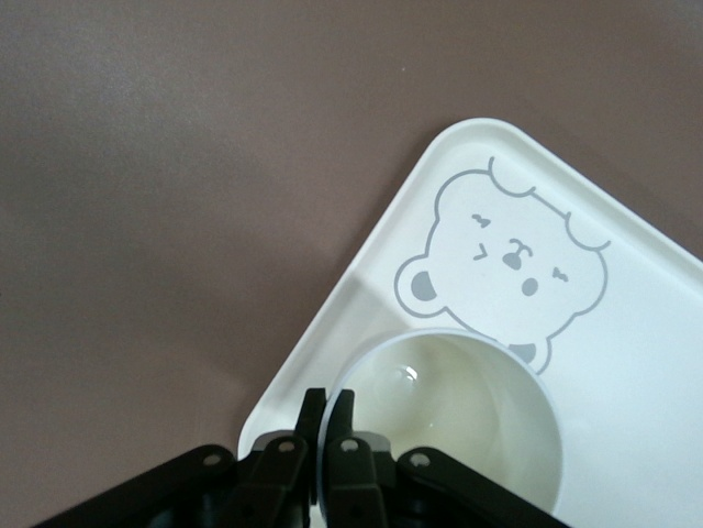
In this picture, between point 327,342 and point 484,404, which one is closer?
point 484,404

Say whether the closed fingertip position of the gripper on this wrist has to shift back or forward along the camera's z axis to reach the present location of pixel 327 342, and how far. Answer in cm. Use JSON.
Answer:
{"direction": "forward", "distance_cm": 4.7}

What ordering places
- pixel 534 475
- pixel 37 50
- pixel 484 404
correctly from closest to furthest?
pixel 534 475
pixel 484 404
pixel 37 50

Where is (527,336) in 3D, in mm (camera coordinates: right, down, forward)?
(90, 35, 220)

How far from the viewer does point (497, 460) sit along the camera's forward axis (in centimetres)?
16.1

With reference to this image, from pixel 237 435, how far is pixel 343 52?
20.1cm

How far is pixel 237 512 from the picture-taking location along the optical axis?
3.48 inches

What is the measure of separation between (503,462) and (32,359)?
22.2 cm

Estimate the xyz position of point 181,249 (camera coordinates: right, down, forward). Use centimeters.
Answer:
(-8.6, -1.0, 21.1)

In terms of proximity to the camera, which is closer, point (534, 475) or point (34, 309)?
point (534, 475)

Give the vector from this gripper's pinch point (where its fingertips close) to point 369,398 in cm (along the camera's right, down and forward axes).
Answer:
(1.7, 0.0, 4.0)

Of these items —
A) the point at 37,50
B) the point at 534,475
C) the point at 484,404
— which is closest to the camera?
the point at 534,475

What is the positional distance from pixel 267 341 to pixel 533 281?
14.0 centimetres

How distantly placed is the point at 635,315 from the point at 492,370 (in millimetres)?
113

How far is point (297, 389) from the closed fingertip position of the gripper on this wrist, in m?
0.05

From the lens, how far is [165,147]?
0.688 feet

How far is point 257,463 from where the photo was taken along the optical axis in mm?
114

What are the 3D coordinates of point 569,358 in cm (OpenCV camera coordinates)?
(11.2, 4.7, 22.2)

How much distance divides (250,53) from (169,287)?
12.4cm

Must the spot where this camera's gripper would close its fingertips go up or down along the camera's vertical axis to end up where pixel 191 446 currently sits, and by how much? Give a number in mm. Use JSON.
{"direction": "down", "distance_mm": 27}

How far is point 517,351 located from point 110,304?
0.21 m

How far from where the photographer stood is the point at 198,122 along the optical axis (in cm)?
21.0

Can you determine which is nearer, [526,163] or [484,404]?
[484,404]

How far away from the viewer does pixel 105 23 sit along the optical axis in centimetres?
20.7

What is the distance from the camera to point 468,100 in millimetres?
219

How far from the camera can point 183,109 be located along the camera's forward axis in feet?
0.69

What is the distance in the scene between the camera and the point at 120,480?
21.1 centimetres
